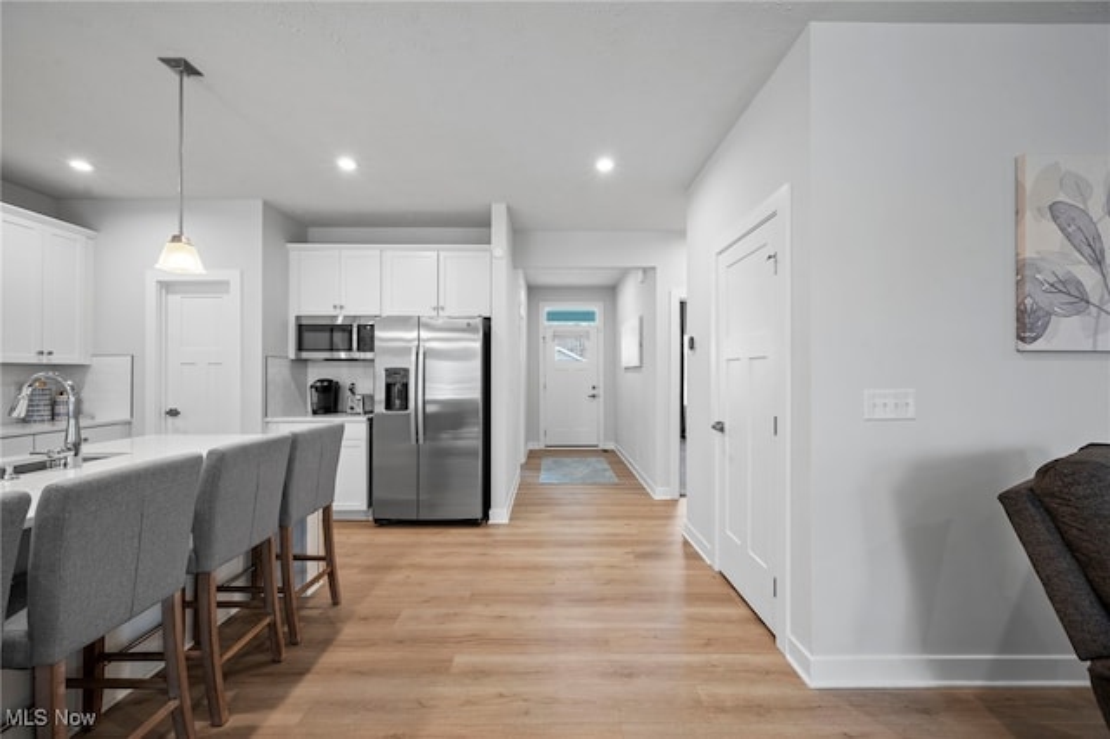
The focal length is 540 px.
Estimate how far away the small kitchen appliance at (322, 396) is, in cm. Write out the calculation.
Endpoints: (324, 378), (324, 415)
True span ≈ 33.2 cm
Apparent span = 415 - 378 = 37 px
Distance from the camera = focal length · true span / apparent span = 540 · 33.2 / 37 = 484.5 cm
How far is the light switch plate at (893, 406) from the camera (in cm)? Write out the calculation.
Endpoints: (863, 404), (916, 404)
True span ≈ 20.4 cm
Apparent span = 916 - 863 = 53 px
Distance from the camera = focal length · true span / apparent span = 540 · 20.4 / 53 = 207.8 cm
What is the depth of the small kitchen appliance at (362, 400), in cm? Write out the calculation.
Endpoints: (355, 382), (355, 415)
True span ≈ 30.6 cm
Apparent span = 415 - 382 = 33 px
Distance from the camera = focal length · true span / apparent span = 540 · 30.6 / 33 = 500.7 cm
